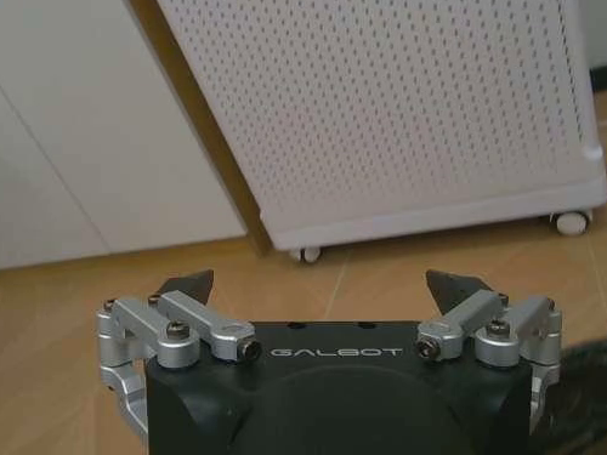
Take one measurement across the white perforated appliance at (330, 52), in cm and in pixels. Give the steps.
Actual size ~ 54.5 cm
Edge pixels: (191, 67), (578, 28)
Apparent size = sqrt((578 - 191)**2 + (67 - 28)**2) = 389 px
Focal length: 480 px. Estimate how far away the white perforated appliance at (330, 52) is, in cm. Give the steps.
Depth = focal length * actual size / apparent size = 480 * 54.5 / 389 = 67.2 cm
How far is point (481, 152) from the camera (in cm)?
69.3
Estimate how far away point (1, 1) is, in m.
0.856
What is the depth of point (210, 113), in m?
0.878
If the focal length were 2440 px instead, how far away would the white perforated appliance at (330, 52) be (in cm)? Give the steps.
Depth = focal length * actual size / apparent size = 2440 * 54.5 / 389 = 341.9 cm
